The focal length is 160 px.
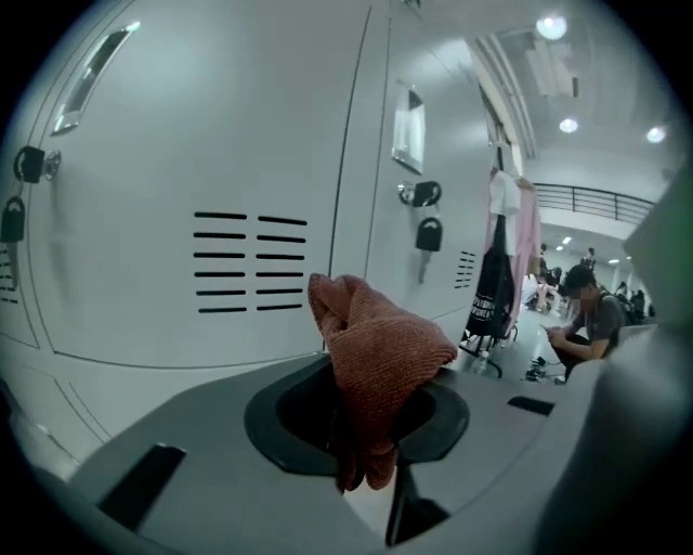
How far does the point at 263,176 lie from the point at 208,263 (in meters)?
0.059

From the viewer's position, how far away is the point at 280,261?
0.316ft

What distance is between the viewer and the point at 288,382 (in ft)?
0.211

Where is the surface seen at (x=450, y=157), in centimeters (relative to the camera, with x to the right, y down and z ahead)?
(12.9, -15.0, 16.0)

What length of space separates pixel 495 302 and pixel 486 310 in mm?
60

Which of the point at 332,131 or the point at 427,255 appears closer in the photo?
the point at 332,131

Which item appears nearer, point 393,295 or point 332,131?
point 332,131

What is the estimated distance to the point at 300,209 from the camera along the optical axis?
9.5 cm

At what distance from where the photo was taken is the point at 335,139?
0.093m

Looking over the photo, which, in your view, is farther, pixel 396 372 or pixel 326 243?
pixel 326 243

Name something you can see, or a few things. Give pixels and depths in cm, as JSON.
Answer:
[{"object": "rust-red cloth", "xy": [374, 346], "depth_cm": 6.8}, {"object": "locker door", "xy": [218, 163], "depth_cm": 6.4}]

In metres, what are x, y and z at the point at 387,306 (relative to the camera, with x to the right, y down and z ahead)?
(0.021, 0.017, 0.090)

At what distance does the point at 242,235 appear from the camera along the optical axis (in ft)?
0.268

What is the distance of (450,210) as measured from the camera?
0.178m

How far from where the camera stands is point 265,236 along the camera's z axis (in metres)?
0.088

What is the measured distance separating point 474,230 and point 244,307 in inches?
12.77

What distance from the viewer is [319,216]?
0.335 feet

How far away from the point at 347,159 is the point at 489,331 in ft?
3.404
